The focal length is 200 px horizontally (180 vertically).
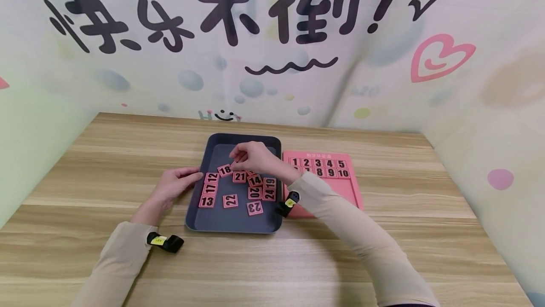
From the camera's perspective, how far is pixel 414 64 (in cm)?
47.5

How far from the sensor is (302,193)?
0.346 metres

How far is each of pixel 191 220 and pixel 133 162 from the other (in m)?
0.227

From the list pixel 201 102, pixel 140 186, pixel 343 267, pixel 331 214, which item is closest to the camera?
pixel 331 214

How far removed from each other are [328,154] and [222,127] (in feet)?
1.049

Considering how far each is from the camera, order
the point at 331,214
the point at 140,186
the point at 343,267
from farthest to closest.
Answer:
the point at 140,186, the point at 343,267, the point at 331,214

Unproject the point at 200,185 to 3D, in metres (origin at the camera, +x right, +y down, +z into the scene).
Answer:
(-0.165, 0.080, 0.459)

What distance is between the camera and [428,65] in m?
0.470

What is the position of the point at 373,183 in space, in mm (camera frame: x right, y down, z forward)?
(260, 86, 525)

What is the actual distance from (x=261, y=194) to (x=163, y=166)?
0.837ft

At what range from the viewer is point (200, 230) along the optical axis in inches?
16.06

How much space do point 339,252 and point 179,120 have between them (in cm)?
57.0

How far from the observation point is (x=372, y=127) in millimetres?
646

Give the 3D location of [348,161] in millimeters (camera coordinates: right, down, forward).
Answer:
(204, 24, 551)

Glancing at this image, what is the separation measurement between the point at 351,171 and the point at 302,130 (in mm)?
201

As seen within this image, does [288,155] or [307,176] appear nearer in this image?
[307,176]

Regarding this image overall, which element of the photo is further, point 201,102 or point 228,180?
point 201,102

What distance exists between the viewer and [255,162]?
37.9 cm

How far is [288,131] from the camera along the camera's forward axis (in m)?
0.615

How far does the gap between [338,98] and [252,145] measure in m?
0.306

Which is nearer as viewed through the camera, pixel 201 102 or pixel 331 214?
pixel 331 214

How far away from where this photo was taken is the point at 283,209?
0.376 metres

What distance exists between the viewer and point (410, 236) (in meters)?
0.443
